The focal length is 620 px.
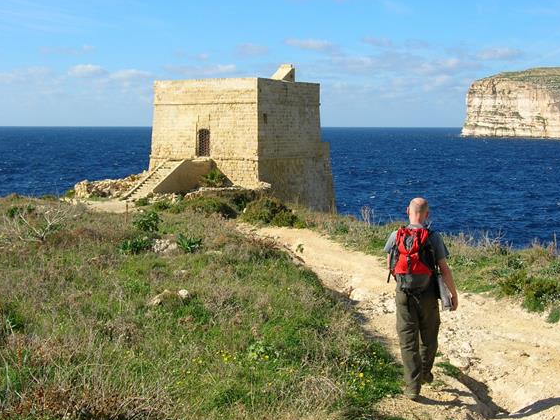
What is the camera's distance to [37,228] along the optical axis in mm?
13166

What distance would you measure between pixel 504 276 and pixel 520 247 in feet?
56.4

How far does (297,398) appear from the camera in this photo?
227 inches

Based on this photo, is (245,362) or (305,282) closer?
(245,362)

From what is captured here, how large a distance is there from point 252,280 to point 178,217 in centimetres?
797

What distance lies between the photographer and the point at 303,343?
730cm

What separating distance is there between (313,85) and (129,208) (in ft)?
33.0

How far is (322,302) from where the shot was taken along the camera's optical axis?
368 inches

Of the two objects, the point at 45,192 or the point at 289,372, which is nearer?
the point at 289,372

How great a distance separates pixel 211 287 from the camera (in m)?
9.00

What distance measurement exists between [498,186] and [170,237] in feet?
152

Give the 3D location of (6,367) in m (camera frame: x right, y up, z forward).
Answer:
(-2.30, -1.32, 5.25)

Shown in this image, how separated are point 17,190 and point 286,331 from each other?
43648 millimetres

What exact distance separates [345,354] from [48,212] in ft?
28.3

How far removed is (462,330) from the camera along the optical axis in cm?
960

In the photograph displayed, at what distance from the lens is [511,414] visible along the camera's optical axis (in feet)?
22.5

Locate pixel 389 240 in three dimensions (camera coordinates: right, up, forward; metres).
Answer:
(1.15, -0.32, 6.54)

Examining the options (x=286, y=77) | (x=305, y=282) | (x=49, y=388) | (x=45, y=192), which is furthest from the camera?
(x=45, y=192)

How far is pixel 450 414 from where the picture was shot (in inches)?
246

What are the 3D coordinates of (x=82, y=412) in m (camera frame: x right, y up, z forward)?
(-1.57, -1.61, 4.97)

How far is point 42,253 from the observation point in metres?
11.1

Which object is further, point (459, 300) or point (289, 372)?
point (459, 300)

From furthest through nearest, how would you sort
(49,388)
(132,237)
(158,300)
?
(132,237) > (158,300) > (49,388)
